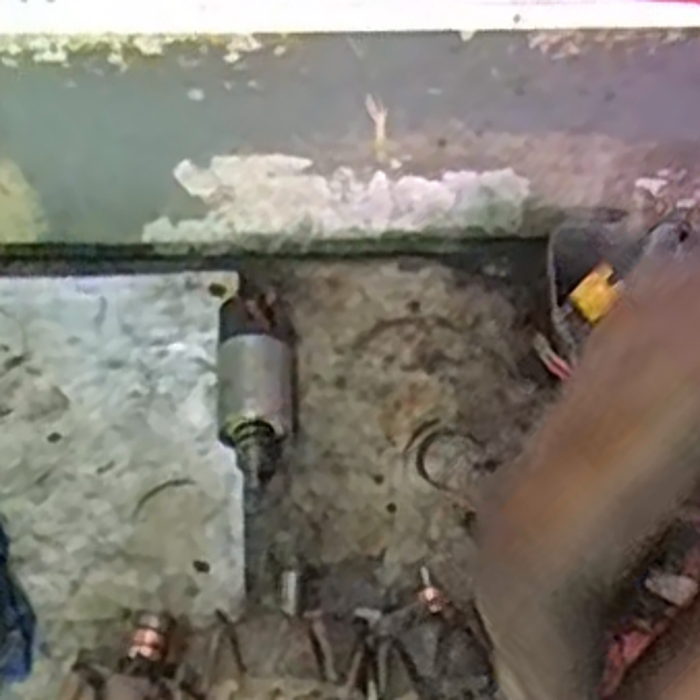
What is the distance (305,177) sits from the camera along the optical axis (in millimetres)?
1027

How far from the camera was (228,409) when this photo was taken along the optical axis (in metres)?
0.93

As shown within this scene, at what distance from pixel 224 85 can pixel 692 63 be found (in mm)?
347

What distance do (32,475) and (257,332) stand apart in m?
0.20

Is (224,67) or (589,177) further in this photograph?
(589,177)

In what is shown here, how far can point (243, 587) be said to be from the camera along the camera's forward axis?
2.892 ft

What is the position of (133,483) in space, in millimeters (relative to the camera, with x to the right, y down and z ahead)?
(-162, 100, 938)

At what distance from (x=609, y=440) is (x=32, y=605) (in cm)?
79.2

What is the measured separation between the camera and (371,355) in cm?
99.8

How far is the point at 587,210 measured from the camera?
1.08 m

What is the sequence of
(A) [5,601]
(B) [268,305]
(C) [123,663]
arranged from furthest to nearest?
(B) [268,305] → (A) [5,601] → (C) [123,663]

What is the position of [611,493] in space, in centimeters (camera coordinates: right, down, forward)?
(3.2, 1.7, 14.9)

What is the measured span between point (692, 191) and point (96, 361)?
526mm

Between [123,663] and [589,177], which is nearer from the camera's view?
[123,663]

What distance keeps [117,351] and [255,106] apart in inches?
8.67

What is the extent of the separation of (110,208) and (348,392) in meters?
0.26

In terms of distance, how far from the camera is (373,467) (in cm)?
92.8

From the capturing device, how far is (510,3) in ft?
2.72

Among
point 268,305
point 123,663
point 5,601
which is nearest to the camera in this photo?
point 123,663

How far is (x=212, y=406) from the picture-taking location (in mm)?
972

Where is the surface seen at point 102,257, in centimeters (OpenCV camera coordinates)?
(-20.7, -7.6, 106.9)

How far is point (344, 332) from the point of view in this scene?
1.02 metres
